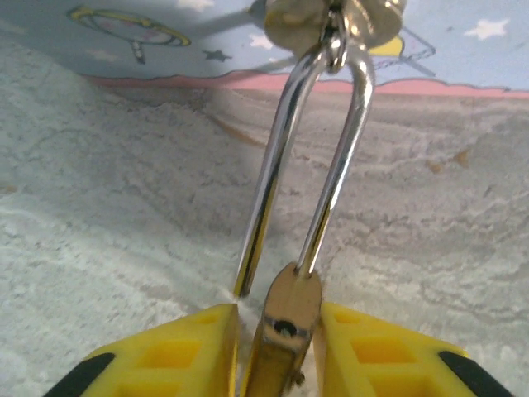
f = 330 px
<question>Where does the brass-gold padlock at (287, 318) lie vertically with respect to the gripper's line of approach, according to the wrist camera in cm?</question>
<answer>Up 0.9 cm.</answer>
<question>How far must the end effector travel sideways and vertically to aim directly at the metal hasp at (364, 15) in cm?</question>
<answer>Right 1.7 cm, then up 7.7 cm.</answer>
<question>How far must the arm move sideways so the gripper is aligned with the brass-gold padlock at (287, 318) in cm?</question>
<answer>Right 0.3 cm.</answer>
